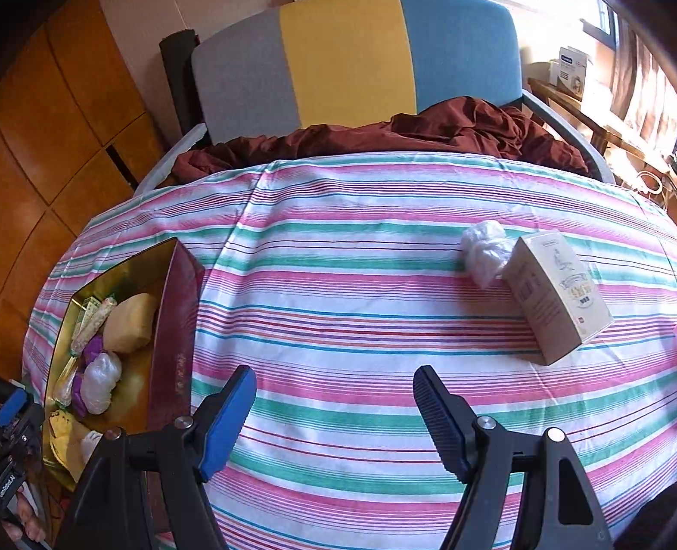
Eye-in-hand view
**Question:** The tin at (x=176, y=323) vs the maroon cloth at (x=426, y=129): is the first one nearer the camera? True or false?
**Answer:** true

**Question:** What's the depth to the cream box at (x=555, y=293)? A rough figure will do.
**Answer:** 14 centimetres

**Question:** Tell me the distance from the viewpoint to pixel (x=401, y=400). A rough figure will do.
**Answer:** 16 centimetres

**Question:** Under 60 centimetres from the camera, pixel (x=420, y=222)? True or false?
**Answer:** true

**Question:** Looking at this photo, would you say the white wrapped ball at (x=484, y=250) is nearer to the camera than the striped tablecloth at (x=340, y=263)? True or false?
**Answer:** true

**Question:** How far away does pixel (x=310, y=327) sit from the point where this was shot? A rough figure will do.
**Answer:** 21 centimetres

